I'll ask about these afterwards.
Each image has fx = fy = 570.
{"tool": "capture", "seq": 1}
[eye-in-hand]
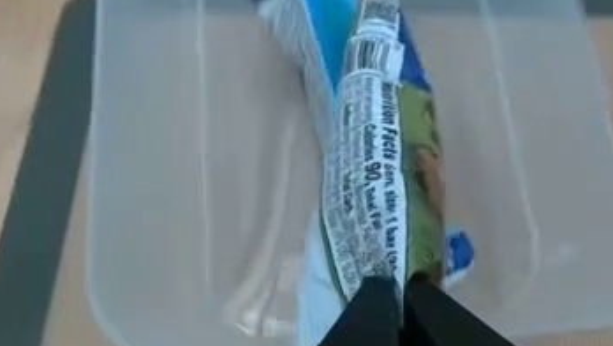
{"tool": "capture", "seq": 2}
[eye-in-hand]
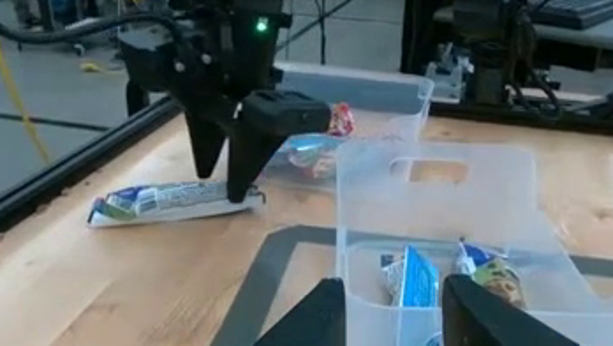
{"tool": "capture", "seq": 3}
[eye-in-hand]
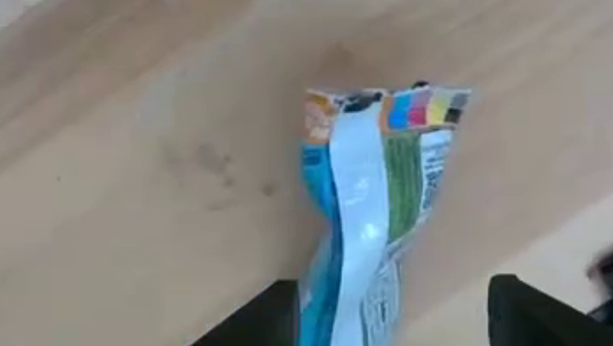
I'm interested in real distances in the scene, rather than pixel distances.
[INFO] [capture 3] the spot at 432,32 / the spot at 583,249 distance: 4in
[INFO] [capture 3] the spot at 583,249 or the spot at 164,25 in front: The spot at 164,25
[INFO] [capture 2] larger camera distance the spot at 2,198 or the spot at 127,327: The spot at 2,198
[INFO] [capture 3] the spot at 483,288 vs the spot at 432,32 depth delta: 2in
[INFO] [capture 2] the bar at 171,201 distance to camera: 18in
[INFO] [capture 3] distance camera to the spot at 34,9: 5in
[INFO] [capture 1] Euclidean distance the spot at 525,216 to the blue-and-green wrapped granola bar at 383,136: 4in
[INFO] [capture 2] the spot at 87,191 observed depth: 20in
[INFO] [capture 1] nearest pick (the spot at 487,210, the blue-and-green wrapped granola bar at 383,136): The blue-and-green wrapped granola bar at 383,136
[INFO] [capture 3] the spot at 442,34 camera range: 6in
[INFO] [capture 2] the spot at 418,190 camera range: 17in
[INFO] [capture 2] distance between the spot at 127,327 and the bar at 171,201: 5in
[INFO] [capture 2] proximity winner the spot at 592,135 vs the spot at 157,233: The spot at 157,233
